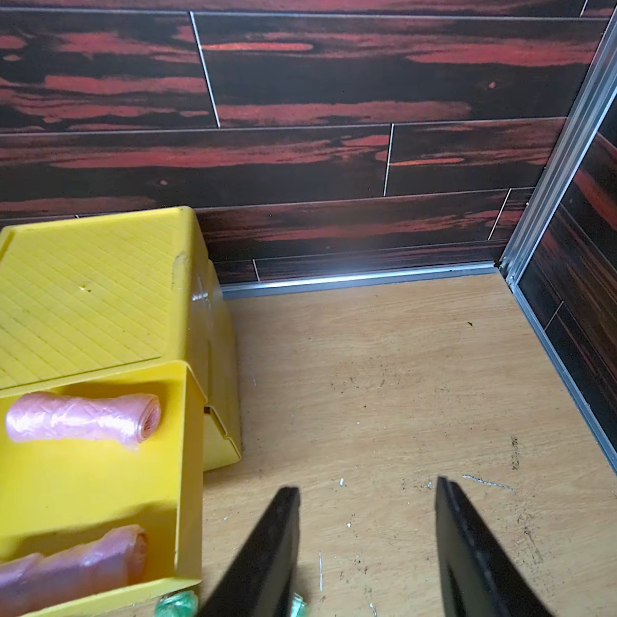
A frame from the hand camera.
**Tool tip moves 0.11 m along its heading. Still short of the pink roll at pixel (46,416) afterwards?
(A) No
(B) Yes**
B

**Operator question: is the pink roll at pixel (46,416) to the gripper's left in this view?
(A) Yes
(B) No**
A

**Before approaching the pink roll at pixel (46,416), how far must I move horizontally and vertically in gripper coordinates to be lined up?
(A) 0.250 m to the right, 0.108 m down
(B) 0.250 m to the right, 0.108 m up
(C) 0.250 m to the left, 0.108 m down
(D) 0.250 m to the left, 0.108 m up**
C

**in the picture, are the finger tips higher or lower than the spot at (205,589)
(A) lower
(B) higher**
B

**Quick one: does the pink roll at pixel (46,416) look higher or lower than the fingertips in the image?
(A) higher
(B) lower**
A

